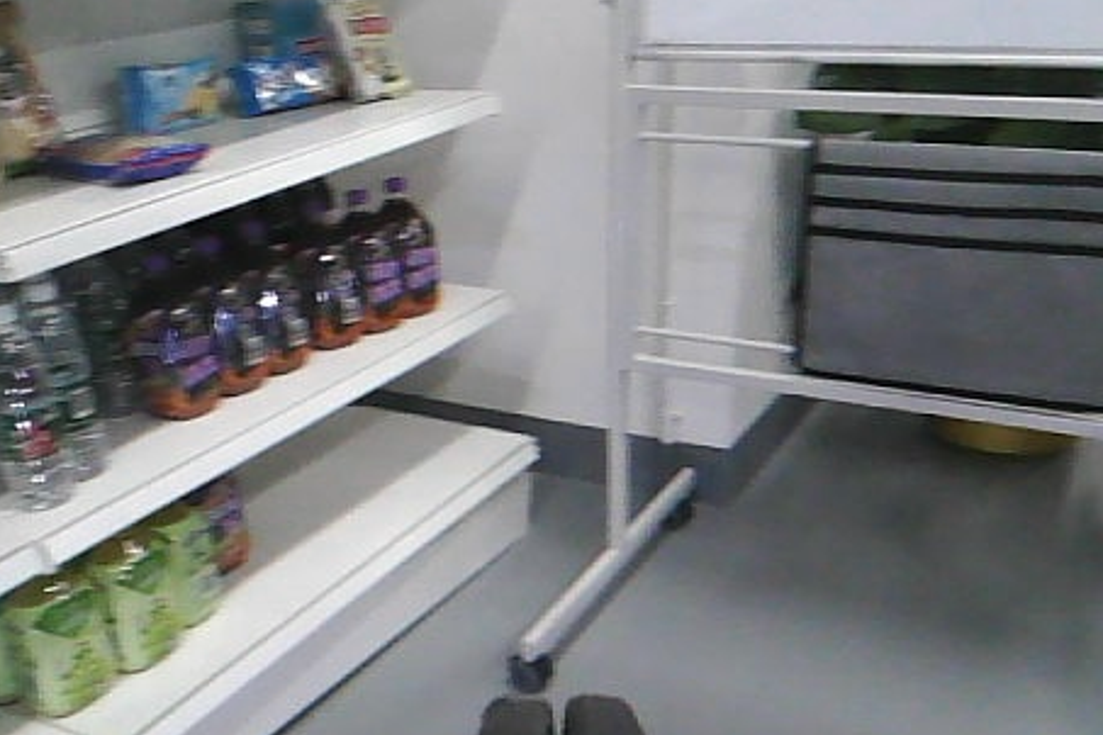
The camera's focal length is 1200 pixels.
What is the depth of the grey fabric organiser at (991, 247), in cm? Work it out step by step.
Physical size ~ 29.0 cm
Edge pixels: (981, 394), (998, 147)
Size in the image = sqrt((998 - 981)**2 + (394 - 147)**2) = 248 px
Distance from the camera = focal length * physical size / size in the image = 1200 * 29.0 / 248 = 140.3 cm
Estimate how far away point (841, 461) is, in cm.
228.9
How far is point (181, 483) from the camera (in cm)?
136.1
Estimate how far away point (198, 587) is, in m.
1.49
